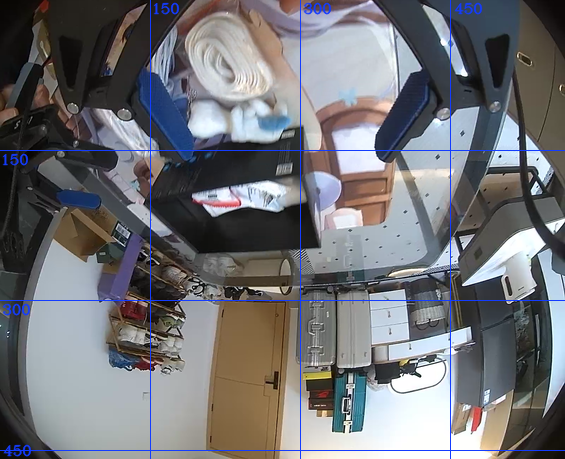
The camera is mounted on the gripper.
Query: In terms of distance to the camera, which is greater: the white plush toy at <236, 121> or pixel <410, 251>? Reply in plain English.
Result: Of the pair the white plush toy at <236, 121> and pixel <410, 251>, the one farther out is pixel <410, 251>.
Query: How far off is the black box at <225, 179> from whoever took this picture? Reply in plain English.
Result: The z-distance from the camera to the black box at <225, 179> is 17.8 centimetres.
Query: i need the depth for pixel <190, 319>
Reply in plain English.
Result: Pixel <190, 319> appears at a camera distance of 203.3 centimetres.
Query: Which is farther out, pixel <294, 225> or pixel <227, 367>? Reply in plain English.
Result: Checking pixel <294, 225> against pixel <227, 367>, the farther from the camera turns out to be pixel <227, 367>.
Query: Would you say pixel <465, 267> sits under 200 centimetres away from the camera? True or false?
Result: True
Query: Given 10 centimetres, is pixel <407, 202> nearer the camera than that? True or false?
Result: False
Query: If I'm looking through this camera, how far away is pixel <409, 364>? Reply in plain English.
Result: The distance from the camera to pixel <409, 364> comes out to 132.9 centimetres.
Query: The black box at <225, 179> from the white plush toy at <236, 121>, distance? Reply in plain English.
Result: The distance of the black box at <225, 179> from the white plush toy at <236, 121> is about 5.1 centimetres.
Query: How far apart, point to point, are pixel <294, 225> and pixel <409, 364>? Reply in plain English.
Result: From pixel <294, 225> to pixel <409, 364> it is 191.8 centimetres.
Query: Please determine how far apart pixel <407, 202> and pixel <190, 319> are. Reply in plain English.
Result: Measured in 3D, the distance from pixel <407, 202> to pixel <190, 319> is 236.6 centimetres.
